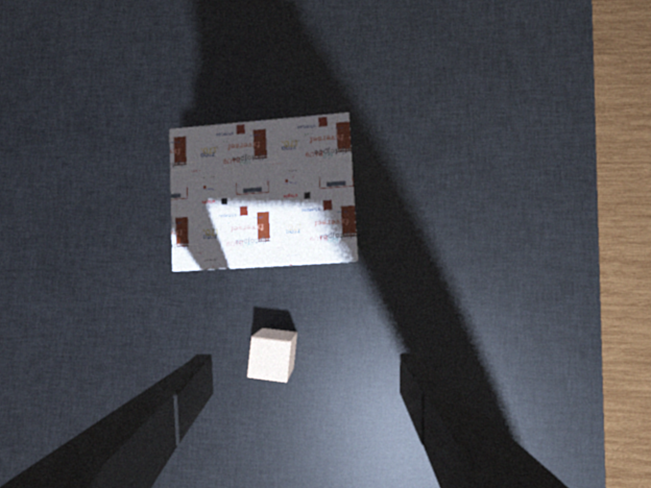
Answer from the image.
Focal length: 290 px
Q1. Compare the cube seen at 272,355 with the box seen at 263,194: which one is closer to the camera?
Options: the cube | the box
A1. the box

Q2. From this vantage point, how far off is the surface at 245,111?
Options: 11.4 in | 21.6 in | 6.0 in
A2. 11.4 in

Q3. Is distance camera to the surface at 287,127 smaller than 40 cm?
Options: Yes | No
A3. Yes

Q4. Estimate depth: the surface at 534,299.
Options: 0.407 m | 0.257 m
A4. 0.257 m

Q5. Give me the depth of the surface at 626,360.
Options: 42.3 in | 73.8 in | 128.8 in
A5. 42.3 in

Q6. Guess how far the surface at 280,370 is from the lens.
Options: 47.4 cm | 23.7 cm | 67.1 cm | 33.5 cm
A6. 23.7 cm

